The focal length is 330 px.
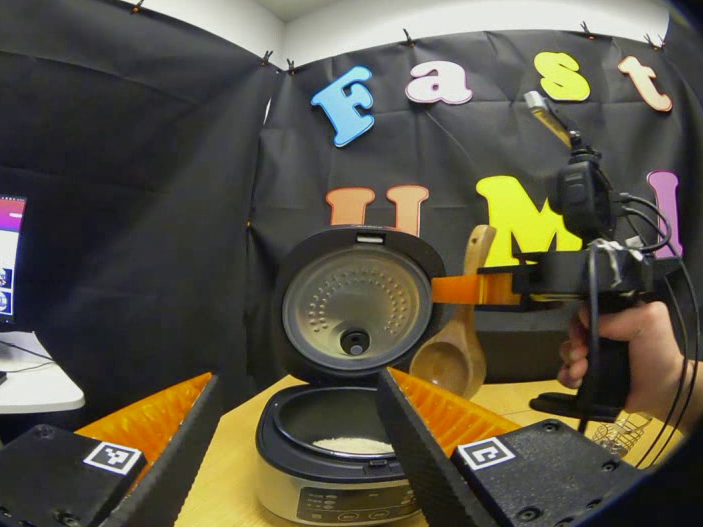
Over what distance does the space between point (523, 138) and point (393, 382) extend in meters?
0.860

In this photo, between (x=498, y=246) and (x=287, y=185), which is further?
(x=287, y=185)

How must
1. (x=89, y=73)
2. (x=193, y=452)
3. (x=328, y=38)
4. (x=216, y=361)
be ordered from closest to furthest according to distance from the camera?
(x=193, y=452), (x=89, y=73), (x=216, y=361), (x=328, y=38)

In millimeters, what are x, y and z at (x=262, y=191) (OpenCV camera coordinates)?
(-294, -273, 1003)

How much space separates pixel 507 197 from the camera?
2.428ft

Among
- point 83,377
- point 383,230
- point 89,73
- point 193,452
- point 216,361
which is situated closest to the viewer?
point 193,452

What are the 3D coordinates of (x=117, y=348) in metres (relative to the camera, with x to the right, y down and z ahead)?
(-0.639, 0.290, 0.683)

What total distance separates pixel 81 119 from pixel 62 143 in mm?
91

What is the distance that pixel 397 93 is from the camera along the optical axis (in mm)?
894

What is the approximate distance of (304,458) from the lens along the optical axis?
21.7 cm

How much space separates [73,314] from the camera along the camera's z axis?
597 mm

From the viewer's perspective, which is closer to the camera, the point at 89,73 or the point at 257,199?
the point at 89,73

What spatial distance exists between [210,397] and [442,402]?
0.100 m

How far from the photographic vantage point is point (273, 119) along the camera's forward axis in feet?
3.463

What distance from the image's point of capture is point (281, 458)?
212 millimetres

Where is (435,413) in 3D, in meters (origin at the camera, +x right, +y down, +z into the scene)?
(0.035, 0.067, 0.110)

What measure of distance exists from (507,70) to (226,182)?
3.304 ft

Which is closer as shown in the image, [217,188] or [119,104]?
[119,104]

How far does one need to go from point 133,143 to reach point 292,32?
5.314ft

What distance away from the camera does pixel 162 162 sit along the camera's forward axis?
0.758 m

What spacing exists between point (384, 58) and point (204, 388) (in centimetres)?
121.3

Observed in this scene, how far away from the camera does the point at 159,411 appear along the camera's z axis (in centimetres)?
9.5

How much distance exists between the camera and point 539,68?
672mm
